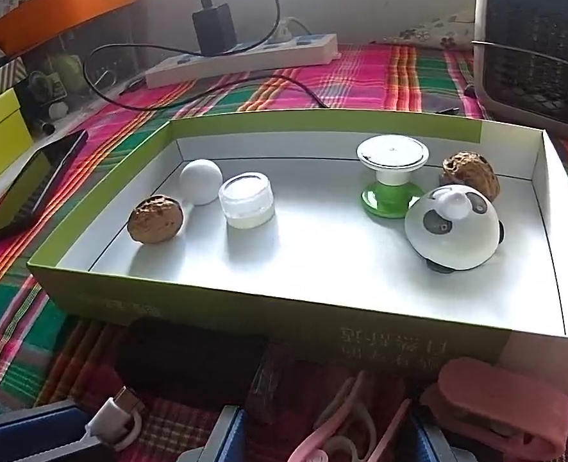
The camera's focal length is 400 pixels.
- farther target (the spot at 65,369, the spot at 224,392): spot at 65,369
- the spot at 84,83 camera distance (inches): 21.7
- lens-to-spot at 427,126 distance (inches): 8.2
- depth to the spot at 258,429 (inches): 4.8
